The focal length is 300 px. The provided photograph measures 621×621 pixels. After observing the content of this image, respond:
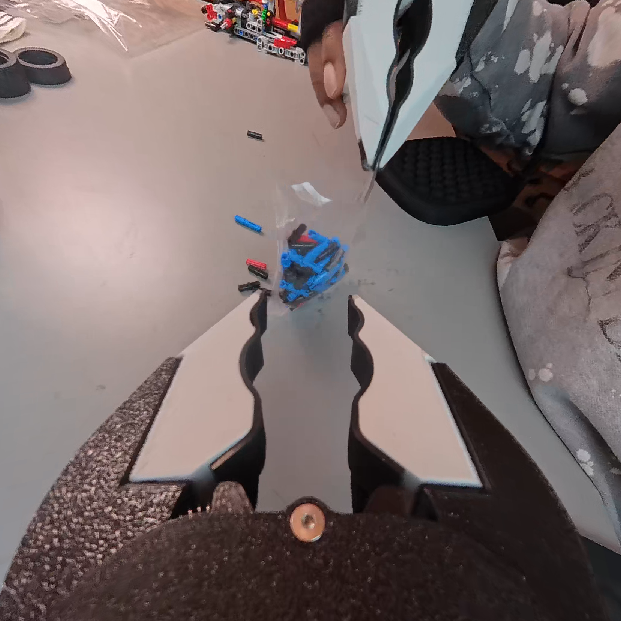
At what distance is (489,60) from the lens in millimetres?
284

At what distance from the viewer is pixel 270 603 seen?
40 mm

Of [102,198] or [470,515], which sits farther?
[102,198]

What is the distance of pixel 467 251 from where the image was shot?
1.020 ft

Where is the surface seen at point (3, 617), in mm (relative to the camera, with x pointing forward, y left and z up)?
(41, 45, -45)

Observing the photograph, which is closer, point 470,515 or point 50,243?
point 470,515

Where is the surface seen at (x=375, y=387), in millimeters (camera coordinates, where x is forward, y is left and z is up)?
(83, -18, -22)

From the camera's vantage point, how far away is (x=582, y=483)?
0.196 m

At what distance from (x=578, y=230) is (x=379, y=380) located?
250 millimetres

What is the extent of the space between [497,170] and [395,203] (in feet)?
0.490

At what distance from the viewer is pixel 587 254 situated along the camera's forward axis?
21.9 cm

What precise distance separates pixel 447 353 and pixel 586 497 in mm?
123

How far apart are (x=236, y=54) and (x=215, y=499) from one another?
561mm

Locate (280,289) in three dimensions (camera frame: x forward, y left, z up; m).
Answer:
(0.177, 0.017, 0.011)

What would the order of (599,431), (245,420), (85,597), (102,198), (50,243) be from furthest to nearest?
(102,198) → (50,243) → (599,431) → (245,420) → (85,597)

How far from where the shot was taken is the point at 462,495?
0.190ft

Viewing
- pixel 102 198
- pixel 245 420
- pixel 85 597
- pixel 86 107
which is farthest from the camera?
pixel 86 107

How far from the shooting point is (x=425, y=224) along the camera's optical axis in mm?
321

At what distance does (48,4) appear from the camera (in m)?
0.376

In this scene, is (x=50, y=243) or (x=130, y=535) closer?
(x=130, y=535)

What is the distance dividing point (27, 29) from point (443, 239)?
0.516m

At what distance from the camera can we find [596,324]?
19.3cm

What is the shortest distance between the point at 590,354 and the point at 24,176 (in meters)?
0.423
